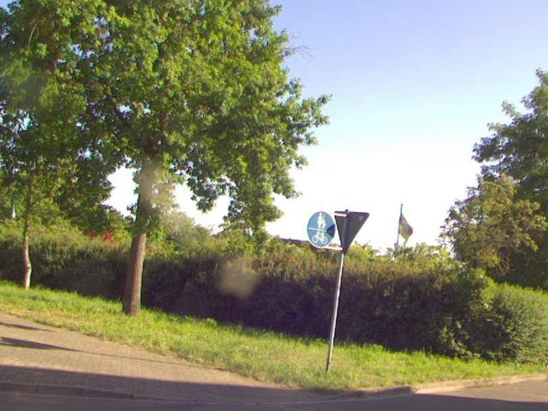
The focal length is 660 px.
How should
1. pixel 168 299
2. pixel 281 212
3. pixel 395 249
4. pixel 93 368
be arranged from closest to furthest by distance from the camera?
pixel 93 368
pixel 281 212
pixel 168 299
pixel 395 249

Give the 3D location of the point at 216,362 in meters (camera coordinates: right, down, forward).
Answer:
(-1.00, 2.63, 11.41)

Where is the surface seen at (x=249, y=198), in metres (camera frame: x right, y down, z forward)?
(-0.45, -0.12, 13.01)

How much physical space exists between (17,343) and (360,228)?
5916mm

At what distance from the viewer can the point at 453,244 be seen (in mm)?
18393

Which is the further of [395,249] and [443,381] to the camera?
[395,249]

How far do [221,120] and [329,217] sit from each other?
339cm

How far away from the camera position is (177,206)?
15179mm

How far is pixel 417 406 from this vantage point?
10.1 metres

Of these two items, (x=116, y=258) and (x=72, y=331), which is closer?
(x=72, y=331)

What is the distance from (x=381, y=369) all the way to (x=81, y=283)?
17663 mm

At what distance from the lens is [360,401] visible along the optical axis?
33.3 feet

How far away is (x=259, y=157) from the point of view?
1391cm

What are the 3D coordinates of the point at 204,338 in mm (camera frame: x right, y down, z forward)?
(-1477, 2706, 13981)

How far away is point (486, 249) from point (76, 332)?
9962 mm

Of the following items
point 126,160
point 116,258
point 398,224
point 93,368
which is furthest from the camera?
point 398,224

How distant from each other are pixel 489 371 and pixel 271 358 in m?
6.27

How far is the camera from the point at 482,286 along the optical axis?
672 inches

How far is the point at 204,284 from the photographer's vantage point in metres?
22.8

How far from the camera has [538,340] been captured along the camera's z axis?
17735 millimetres

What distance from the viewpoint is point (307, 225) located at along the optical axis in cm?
1118

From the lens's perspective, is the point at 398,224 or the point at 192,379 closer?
the point at 192,379

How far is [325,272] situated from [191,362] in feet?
34.8
